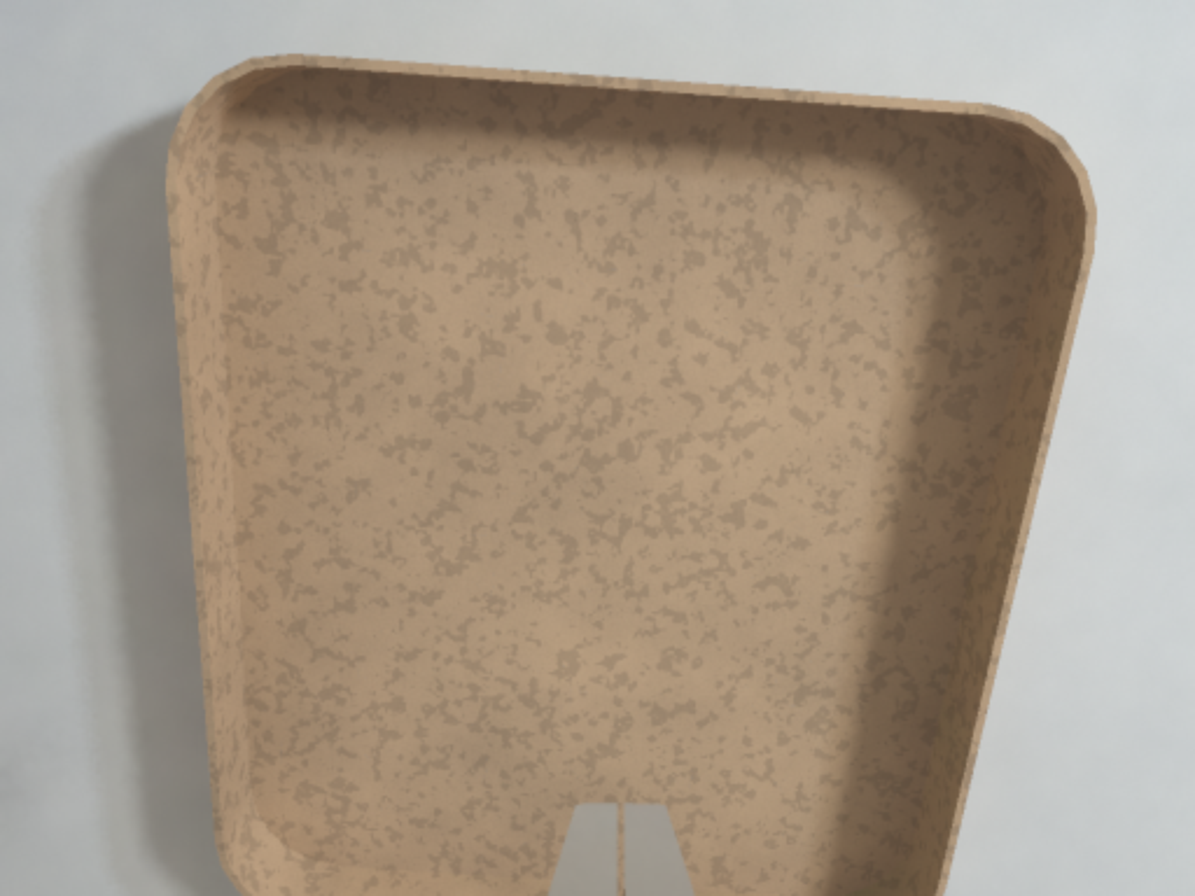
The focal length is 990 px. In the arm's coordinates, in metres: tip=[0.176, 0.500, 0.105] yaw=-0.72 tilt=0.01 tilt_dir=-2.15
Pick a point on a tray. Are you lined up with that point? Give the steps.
Tray: at (608, 465)
Where the gripper would land: (618, 495)
Offset right in the image ≈ -0.002 m
Offset up in the image ≈ 0.009 m
Image right, in the arm's axes = (cos(yaw), sin(yaw)) = (cos(-0.72), sin(-0.72)) = (0.752, -0.659)
Image up, in the arm's axes = (-sin(yaw), cos(yaw)) = (0.659, 0.752)
Move = offset right · image right + offset up · image up = -0.002 · (0.752, -0.659) + 0.009 · (0.659, 0.752) = (0.004, 0.008) m
New position = tip + move = (0.176, 0.500) + (0.004, 0.008) = (0.180, 0.508) m
Length of the move = √(0.004² + 0.008²) = 0.009 m
Lined up (within 0.02 m)? 0.009 < 0.02, so yes
